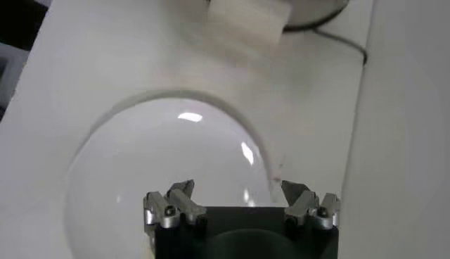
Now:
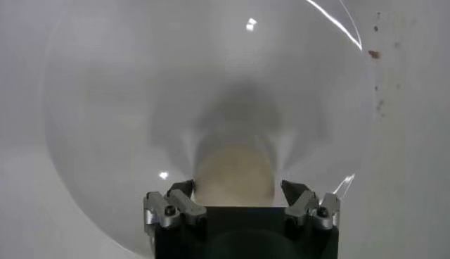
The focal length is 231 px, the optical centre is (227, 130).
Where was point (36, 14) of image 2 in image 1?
[79, 115]
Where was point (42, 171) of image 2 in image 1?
[54, 216]
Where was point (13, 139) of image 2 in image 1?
[41, 192]
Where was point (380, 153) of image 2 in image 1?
hidden
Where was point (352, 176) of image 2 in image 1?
hidden
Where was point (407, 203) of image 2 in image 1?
out of view
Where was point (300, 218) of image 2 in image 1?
on the gripper
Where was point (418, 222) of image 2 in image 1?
out of view
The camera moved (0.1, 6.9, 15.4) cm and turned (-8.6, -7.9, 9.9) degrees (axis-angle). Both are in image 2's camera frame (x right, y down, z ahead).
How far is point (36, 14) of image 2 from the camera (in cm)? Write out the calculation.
Match in image 1: (79, 115)
Lens distortion: small
Without the rotation = (79, 115) rotated by (8.6, 7.9, -9.9) degrees = (116, 104)
Disparity in y = 104 - 14 = 90 px
Pixels from centre = 104 - 130 = -26 px
Depth = (focal length · move down - pixels from centre · move ahead) / disparity = (231 · 6.9 - (-26) · 15.4) / 90 = (1593.9 - (-400.4)) / 90 = 1994.3 / 90 = 22.2 cm
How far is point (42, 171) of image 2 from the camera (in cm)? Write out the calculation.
Match in image 1: (54, 216)
Lens distortion: small
Without the rotation = (54, 216) rotated by (8.6, 7.9, -9.9) degrees = (118, 195)
Disparity in x = 118 - 42 = 76 px
Pixels from centre = 118 - 227 = -109 px
Depth = (focal length · move right - pixels from centre · move ahead) / disparity = (231 · 0.1 - (-109) · 15.4) / 76 = (23.1 - (-1678.6)) / 76 = 1701.7 / 76 = 22.4 cm
